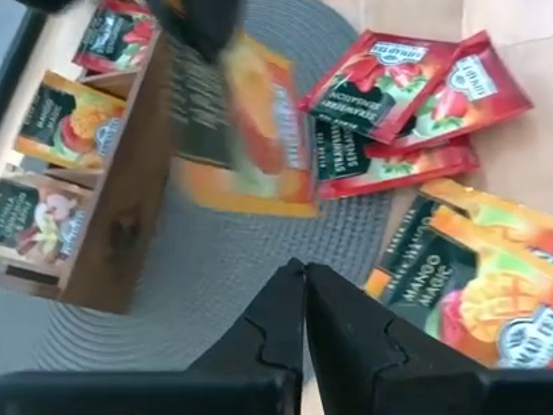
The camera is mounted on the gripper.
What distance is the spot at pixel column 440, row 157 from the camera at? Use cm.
20.8 cm
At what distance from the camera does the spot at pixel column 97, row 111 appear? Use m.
0.310 m
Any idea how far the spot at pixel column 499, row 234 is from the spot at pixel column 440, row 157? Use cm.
4.4 cm
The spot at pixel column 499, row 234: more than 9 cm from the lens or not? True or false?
true
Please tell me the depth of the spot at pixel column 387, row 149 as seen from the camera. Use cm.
21.4 cm
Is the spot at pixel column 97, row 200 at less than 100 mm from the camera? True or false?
false
